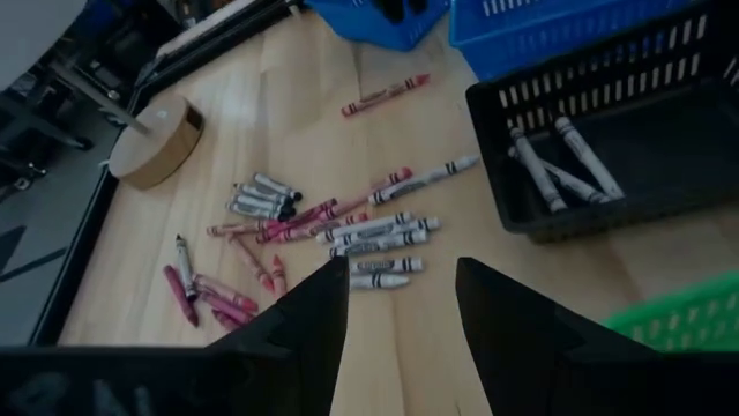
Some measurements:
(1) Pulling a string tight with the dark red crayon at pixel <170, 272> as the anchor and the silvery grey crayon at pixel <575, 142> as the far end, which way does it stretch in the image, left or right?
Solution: right
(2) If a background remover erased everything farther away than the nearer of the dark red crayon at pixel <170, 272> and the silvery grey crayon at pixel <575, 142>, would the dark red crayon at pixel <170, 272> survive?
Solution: no
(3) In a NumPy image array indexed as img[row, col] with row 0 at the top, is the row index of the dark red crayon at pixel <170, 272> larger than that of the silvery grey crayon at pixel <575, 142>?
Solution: yes
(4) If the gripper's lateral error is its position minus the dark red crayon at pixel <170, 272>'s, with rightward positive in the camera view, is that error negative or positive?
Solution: positive
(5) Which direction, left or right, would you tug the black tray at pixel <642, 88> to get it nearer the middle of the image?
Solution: left
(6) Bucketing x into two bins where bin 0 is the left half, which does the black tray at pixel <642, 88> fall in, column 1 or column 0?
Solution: column 1
